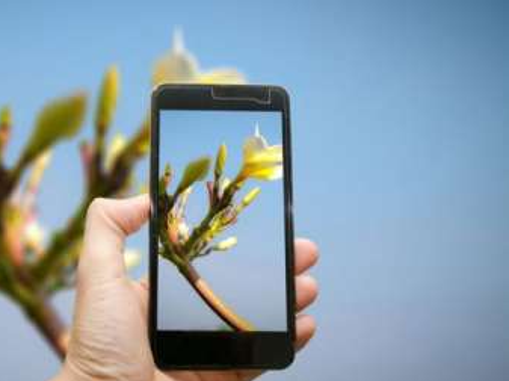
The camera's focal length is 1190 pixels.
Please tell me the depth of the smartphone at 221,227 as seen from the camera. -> Along the camera's viewing axis, the smartphone at 221,227 is 0.630 m out.
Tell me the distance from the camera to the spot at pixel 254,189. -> The spot at pixel 254,189 is at a depth of 0.636 m.
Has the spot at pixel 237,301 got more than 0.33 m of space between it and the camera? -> yes
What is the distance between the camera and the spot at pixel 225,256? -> The spot at pixel 225,256 is at a depth of 0.632 m.
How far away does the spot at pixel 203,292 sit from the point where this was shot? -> From the lens, the spot at pixel 203,292 is about 0.627 m away.
